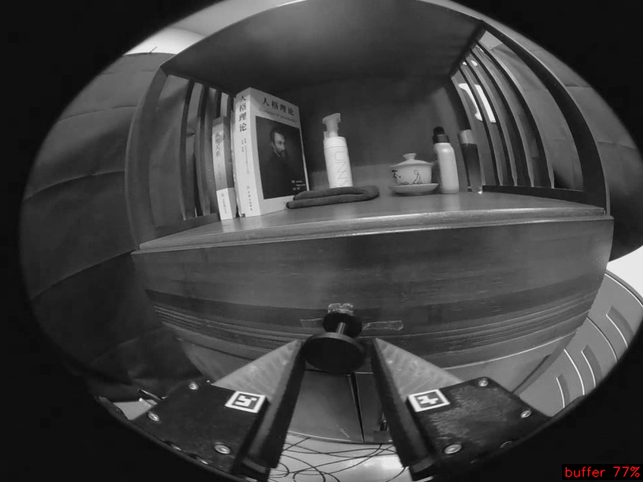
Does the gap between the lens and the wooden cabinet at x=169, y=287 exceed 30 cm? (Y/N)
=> N.
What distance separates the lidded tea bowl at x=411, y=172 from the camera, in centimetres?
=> 32.8 cm.
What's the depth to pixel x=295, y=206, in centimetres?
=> 36.5 cm.
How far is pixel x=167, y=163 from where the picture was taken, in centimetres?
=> 74.9 cm.
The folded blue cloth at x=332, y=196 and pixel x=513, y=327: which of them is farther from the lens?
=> The folded blue cloth at x=332, y=196.
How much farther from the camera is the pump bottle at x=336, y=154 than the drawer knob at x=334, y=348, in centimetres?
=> 26.4 cm.
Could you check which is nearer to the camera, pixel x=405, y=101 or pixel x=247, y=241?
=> Pixel x=247, y=241.
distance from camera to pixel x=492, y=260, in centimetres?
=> 10.8 cm.
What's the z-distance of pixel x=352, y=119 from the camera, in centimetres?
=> 45.0 cm.
